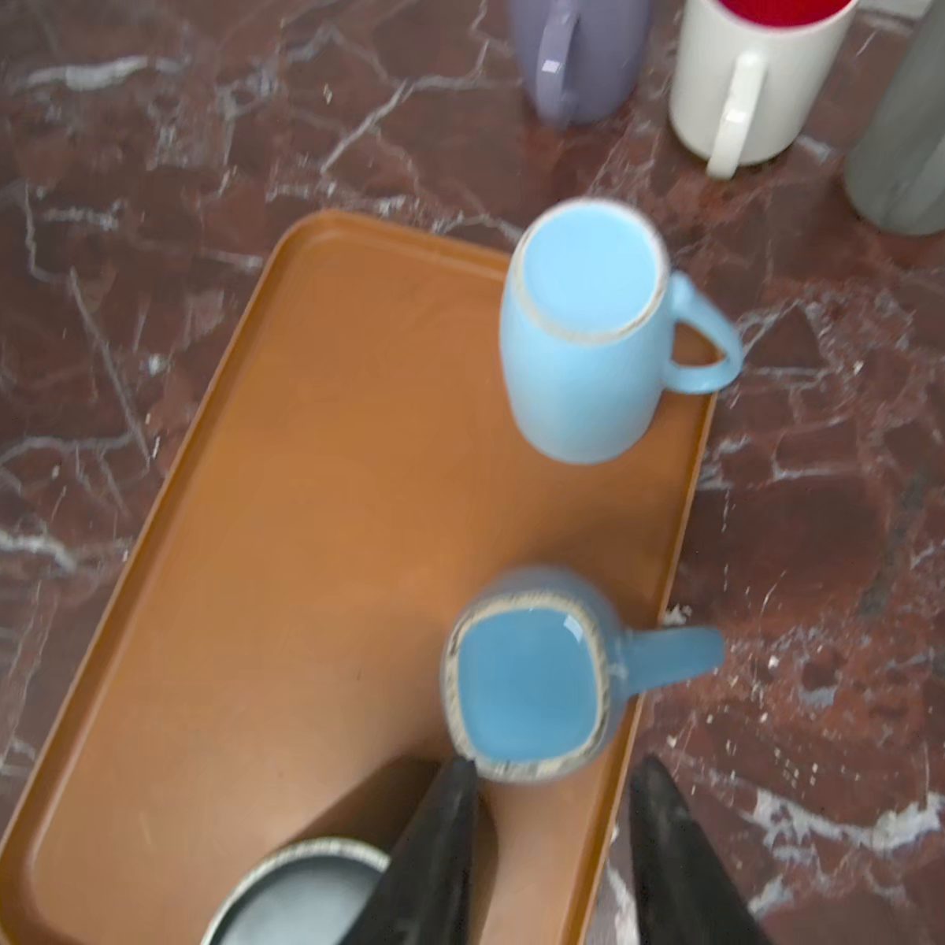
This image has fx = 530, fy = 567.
> From the wrist camera view, how far is the white ceramic mug near (752, 70) from the fingertips? (in mm)
306
> How far does the tray near (358, 487) sit to either side of the jaws? (in mm) Positive means right.
-99
> From the fingertips, how far forward (along the gripper axis) is the purple mug near (579, 41)? (in mm)
289
> With depth held fixed, what translation aligns the gripper with the purple mug near (579, 41)? (in mm) Use signs: + is right and down.
22, -154
> How far ahead of the fingertips, along the approach axis, is the tray near (358, 487)? (in mm)
197
